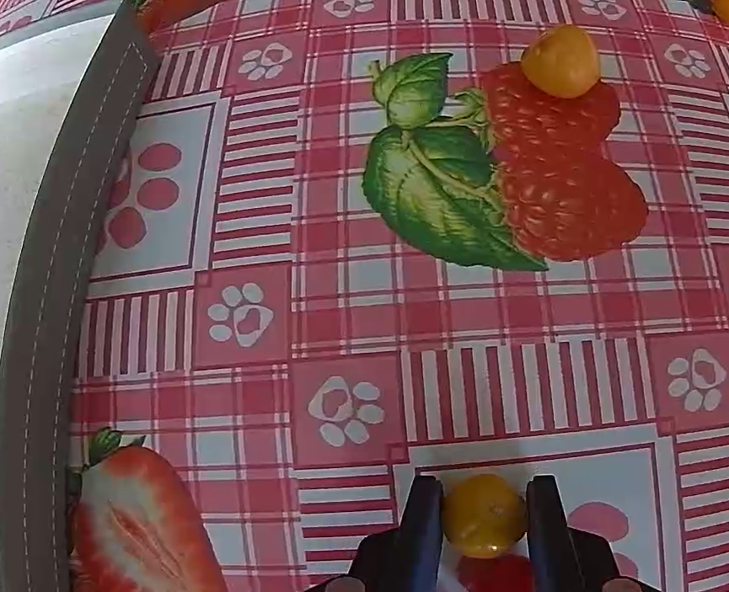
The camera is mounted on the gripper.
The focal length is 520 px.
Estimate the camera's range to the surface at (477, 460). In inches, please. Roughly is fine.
approx. 5 in

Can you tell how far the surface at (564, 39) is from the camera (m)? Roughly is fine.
approx. 0.14 m

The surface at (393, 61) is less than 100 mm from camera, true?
no

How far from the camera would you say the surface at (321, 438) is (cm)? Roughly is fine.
approx. 13 cm

